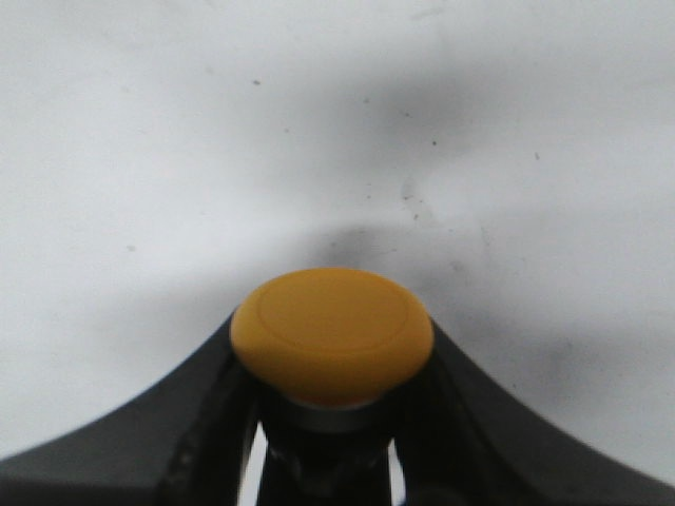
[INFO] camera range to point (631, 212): 15 centimeters.
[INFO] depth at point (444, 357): 9 centimeters.
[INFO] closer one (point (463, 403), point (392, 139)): Point (463, 403).
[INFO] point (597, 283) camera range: 16 centimeters.
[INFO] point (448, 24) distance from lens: 15 centimeters.
